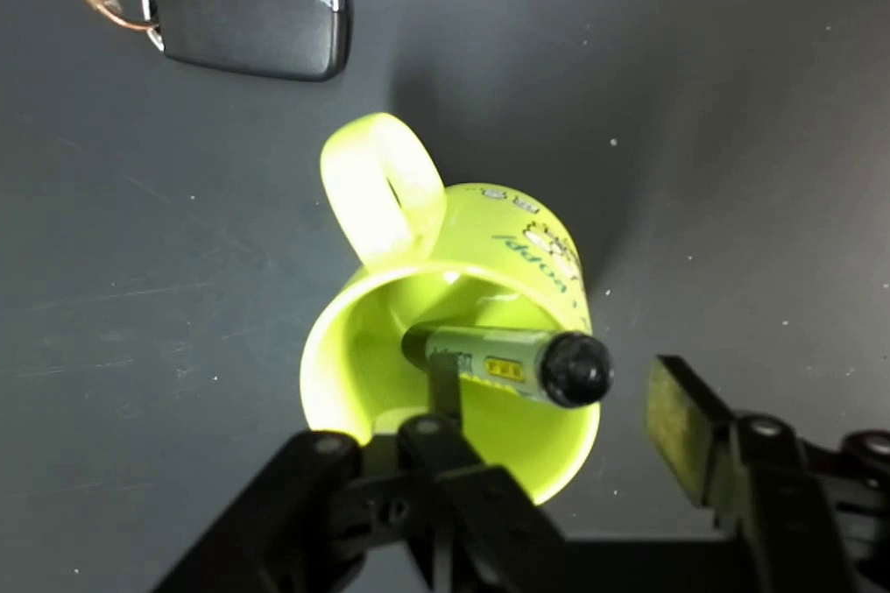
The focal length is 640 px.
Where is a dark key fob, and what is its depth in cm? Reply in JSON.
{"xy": [269, 38], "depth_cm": 22.8}
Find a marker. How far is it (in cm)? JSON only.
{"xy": [549, 366], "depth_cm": 14.4}
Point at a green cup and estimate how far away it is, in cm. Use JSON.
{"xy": [463, 248], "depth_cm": 17.3}
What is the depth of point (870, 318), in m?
0.252
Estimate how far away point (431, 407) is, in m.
0.138
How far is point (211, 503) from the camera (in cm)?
34.8
